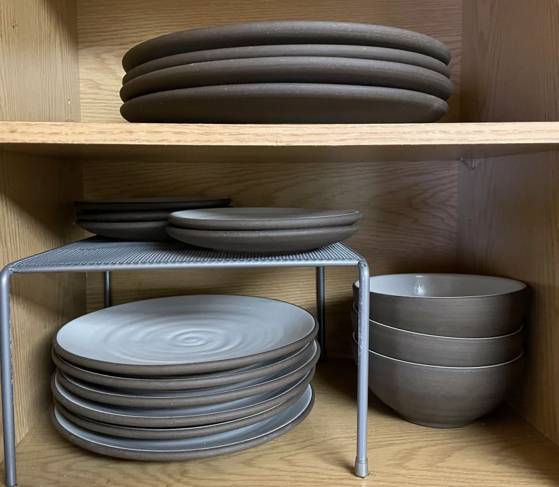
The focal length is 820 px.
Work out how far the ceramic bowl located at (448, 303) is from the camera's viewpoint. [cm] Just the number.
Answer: 73.4
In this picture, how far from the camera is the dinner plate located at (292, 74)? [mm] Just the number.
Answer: 658
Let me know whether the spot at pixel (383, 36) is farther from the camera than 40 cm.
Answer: yes
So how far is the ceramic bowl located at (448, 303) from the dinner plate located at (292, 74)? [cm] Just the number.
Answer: 24.9
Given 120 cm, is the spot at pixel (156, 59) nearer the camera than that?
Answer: yes
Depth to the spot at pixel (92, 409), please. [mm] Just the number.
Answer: 693
